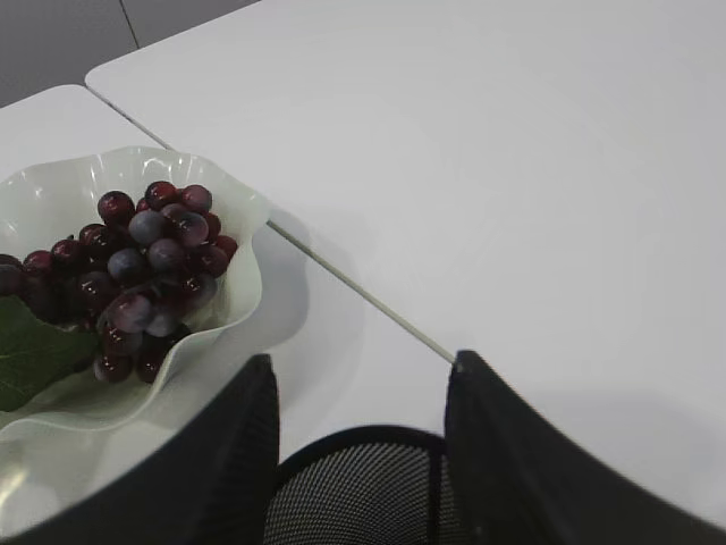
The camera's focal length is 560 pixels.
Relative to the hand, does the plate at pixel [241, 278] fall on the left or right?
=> Relative to the end effector, the plate at pixel [241, 278] falls on the left.
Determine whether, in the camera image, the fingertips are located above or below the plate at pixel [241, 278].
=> In the camera image, the fingertips are below the plate at pixel [241, 278].
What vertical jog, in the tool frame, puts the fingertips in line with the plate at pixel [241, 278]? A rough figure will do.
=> The gripper's vertical error to the plate at pixel [241, 278], expressed in its own frame, is 66 mm down.
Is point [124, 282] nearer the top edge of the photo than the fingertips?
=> Yes.
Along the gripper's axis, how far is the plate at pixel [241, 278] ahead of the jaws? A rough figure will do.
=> The approach depth from the fingertips to the plate at pixel [241, 278] is about 173 mm.
